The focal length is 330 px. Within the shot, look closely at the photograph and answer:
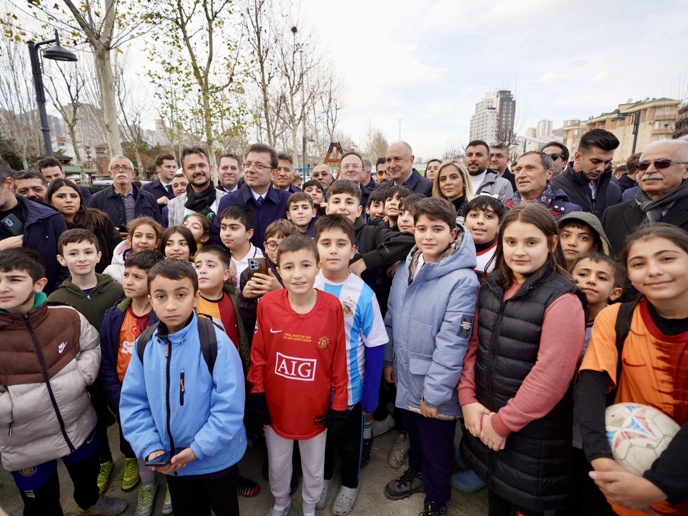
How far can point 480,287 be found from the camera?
7.20 feet

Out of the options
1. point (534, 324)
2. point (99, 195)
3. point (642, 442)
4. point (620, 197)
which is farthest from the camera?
point (99, 195)

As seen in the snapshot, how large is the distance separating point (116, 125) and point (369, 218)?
832cm

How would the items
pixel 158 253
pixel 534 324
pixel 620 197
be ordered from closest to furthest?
pixel 534 324 → pixel 158 253 → pixel 620 197

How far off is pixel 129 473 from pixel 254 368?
5.22 feet

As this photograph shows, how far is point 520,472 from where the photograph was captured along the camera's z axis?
186 centimetres

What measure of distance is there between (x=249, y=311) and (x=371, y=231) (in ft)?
4.38

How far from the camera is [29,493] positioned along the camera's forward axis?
2.19m

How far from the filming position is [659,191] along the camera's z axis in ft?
9.87

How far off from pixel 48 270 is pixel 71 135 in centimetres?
2368

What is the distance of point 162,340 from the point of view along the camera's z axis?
6.30 feet

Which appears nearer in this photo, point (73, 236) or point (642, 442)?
point (642, 442)

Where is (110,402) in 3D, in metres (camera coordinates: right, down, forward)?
(-1.81, 1.11, 2.54)

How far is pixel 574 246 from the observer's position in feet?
8.67

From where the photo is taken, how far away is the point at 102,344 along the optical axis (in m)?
2.48

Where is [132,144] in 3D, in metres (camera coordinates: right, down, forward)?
(-16.77, -8.96, 26.06)

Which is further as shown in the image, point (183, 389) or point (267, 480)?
point (267, 480)

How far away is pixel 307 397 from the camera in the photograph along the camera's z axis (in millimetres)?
2182

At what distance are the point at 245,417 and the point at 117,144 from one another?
30.9ft

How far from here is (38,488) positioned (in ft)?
7.19

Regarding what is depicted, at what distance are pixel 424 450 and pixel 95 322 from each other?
2.75 metres

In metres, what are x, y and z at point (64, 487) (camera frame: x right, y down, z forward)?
(-2.32, 1.90, 2.71)

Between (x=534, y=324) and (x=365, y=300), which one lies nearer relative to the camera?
(x=534, y=324)
